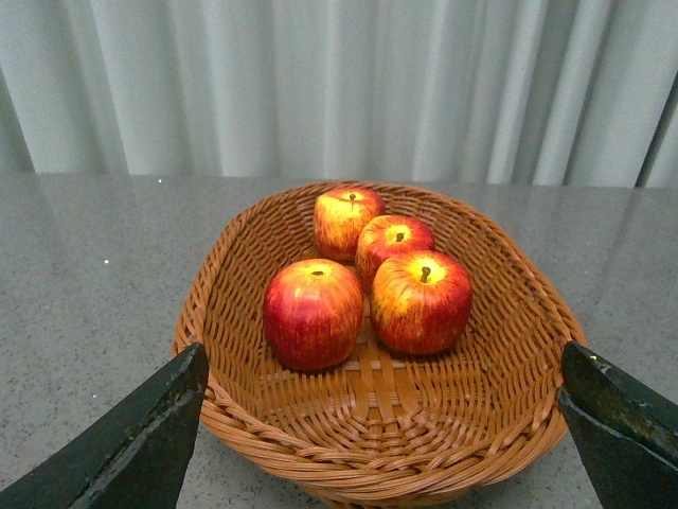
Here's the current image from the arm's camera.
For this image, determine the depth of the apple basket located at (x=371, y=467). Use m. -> 0.17 metres
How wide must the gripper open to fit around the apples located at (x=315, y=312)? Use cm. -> 6 centimetres
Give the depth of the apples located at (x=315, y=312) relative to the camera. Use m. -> 0.26 metres
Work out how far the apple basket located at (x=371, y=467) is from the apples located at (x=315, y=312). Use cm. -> 11 centimetres
